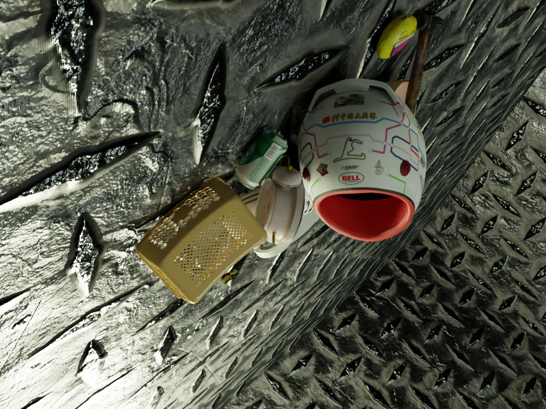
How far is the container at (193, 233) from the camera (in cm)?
90.3
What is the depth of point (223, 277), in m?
1.171
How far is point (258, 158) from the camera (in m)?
0.907
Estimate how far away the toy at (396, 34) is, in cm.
101.0
